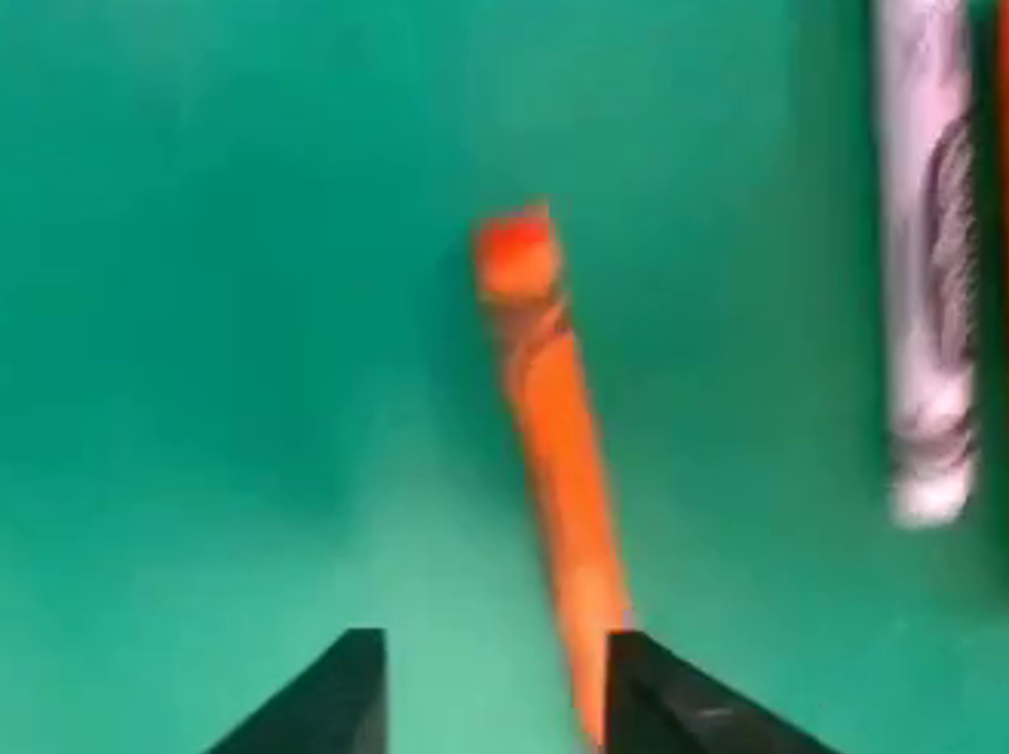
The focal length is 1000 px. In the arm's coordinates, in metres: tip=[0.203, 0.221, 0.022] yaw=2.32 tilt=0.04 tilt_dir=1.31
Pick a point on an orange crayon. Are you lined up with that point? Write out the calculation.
Orange crayon: pixel (550, 433)
Going straight down, the gripper lands at: (495, 583)
Offset right in the image ≈ 0.006 m
Offset up in the image ≈ 0.021 m
Image right, in the arm's axes = (cos(yaw), sin(yaw)) = (cos(2.32), sin(2.32)) = (-0.681, 0.732)
Image up, in the arm's axes = (-sin(yaw), cos(yaw)) = (-0.732, -0.681)
Move = offset right × image right + offset up × image up = 0.006 × (-0.681, 0.732) + 0.021 × (-0.732, -0.681) = (-0.019, -0.010) m
New position = tip + move = (0.203, 0.221) + (-0.019, -0.010) = (0.184, 0.211) m
Distance to move = √((-0.019)² + (-0.010)²) = 0.021 m
Lined up (within 0.02 m)? 0.021 ≥ 0.02, so no
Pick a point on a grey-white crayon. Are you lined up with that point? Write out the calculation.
Grey-white crayon: pixel (927, 249)
Going straight down, the gripper lands at: (495, 583)
Offset right in the image ≈ 0.048 m
Offset up in the image ≈ 0.044 m
Image right, in the arm's axes = (cos(yaw), sin(yaw)) = (cos(2.32), sin(2.32)) = (-0.681, 0.732)
Image up, in the arm's axes = (-sin(yaw), cos(yaw)) = (-0.732, -0.681)
Move = offset right × image right + offset up × image up = 0.048 × (-0.681, 0.732) + 0.044 × (-0.732, -0.681) = (-0.065, 0.005) m
New position = tip + move = (0.203, 0.221) + (-0.065, 0.005) = (0.138, 0.226) m
Distance to move = √((-0.065)² + 0.005²) = 0.065 m
Lined up (within 0.02 m)? 0.065 ≥ 0.02, so no
